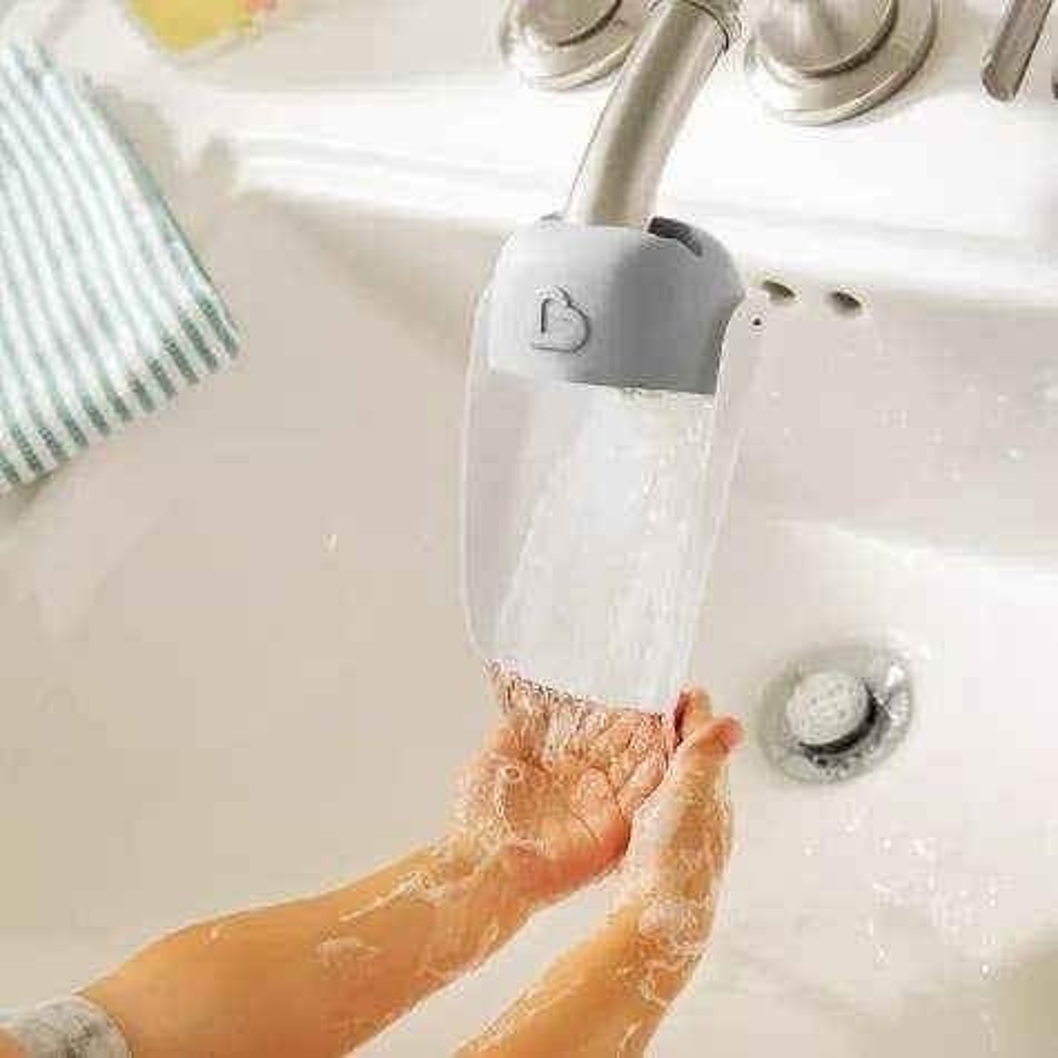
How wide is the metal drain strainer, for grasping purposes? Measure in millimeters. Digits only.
62
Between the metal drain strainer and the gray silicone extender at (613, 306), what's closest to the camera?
gray silicone extender
